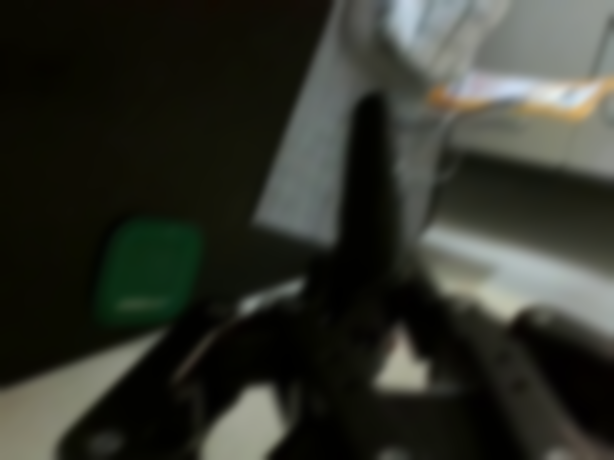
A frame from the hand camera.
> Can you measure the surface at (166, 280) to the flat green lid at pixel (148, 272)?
2.2 cm
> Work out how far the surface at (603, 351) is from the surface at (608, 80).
55.9 cm
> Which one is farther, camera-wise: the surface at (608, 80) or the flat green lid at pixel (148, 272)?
the surface at (608, 80)
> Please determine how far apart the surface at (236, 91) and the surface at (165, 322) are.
21.8 cm
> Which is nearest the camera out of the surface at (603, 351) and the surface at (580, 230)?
the surface at (603, 351)
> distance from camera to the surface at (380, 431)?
7.6 cm
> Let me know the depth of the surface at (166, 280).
40.2 cm
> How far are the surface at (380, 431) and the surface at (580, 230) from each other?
84.9 cm
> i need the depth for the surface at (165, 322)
42.3 cm
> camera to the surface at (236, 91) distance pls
40.4 cm
